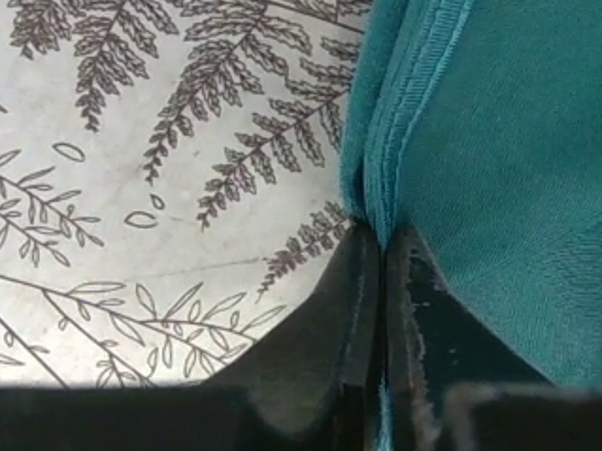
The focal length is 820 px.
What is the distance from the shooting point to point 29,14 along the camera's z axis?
12.3 centimetres

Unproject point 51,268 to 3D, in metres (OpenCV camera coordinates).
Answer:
(-0.042, 0.007, 0.145)

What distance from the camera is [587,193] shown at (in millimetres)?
151

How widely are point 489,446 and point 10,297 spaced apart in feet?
0.42

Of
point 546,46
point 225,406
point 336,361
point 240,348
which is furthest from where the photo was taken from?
point 240,348

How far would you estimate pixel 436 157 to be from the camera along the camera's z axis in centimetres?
14.4

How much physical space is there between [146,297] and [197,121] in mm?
35

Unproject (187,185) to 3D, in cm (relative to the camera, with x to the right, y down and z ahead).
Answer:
(-1.9, -0.7, 14.1)

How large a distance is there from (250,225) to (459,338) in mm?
62

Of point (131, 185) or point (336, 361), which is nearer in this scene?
point (336, 361)

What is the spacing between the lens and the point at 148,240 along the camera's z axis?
14.5 cm

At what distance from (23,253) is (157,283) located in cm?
2.3

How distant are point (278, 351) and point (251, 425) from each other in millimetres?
54

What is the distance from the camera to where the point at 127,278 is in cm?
14.8

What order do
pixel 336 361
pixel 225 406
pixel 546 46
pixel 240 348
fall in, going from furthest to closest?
pixel 240 348 > pixel 546 46 > pixel 336 361 > pixel 225 406

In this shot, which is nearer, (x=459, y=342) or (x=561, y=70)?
(x=459, y=342)

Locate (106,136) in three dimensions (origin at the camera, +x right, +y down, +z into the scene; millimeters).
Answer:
(-31, -15, 134)

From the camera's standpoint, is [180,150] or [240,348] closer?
[180,150]

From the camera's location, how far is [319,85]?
13.5 cm

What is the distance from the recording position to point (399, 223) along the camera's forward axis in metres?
0.15

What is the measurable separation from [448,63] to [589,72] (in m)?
0.03

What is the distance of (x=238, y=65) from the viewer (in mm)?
131

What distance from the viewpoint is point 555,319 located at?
0.552ft
